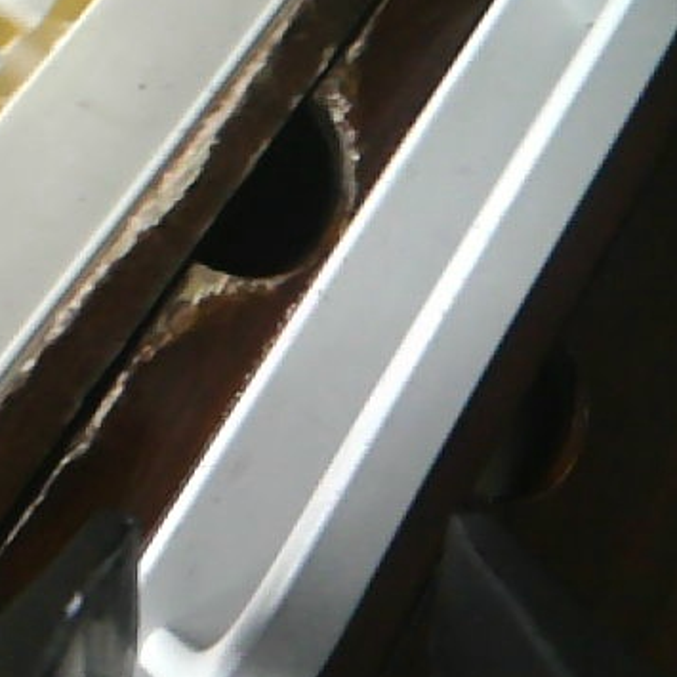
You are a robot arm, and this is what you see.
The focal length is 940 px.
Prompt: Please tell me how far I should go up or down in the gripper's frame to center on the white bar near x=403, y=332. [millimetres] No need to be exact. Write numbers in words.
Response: Up seven millimetres

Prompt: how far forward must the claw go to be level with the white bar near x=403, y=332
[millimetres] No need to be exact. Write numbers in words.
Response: Sixty-five millimetres

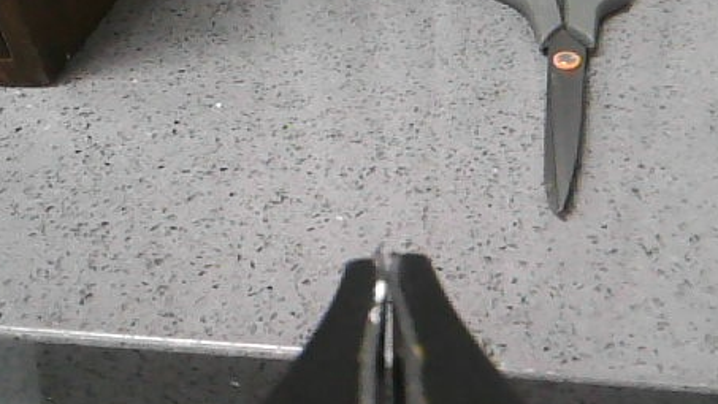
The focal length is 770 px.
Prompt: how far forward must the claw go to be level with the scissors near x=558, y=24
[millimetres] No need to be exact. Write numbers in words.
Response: Two hundred thirty millimetres

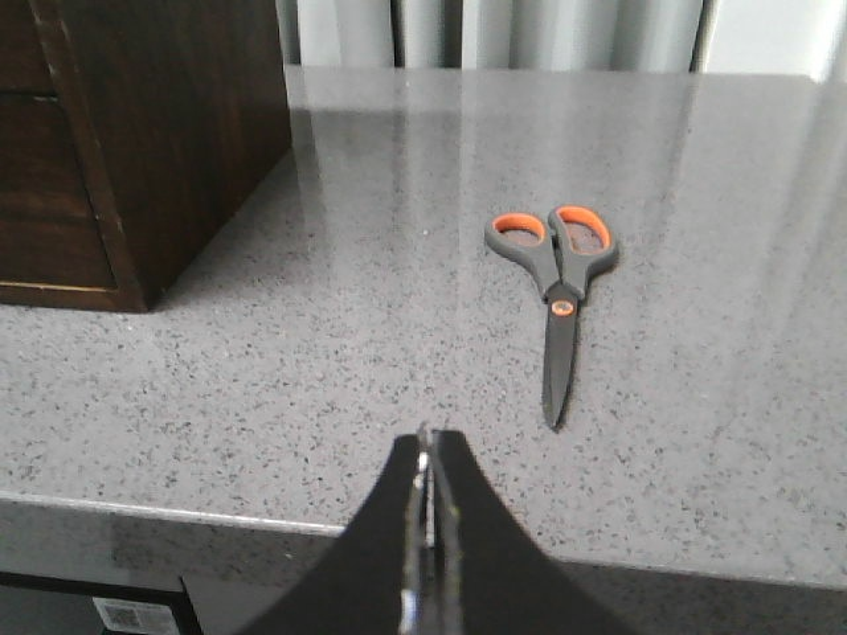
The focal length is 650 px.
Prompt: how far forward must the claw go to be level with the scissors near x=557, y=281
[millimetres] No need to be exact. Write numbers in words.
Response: Two hundred forty millimetres

